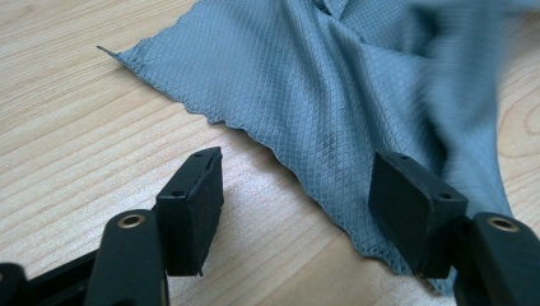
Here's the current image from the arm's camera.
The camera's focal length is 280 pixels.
How far off is point (317,100) from whoever took this picture (cm)? No need to be exact.
13 cm.

Let me know the depth of point (85,126). In cm, please. No need to be exact.
13 cm.

Depth to point (340,70), please. In cm, please. No need to be exact.
14 cm.

How far is point (317,100) to point (116,26) (cm)? No need to be exact.
13 cm.

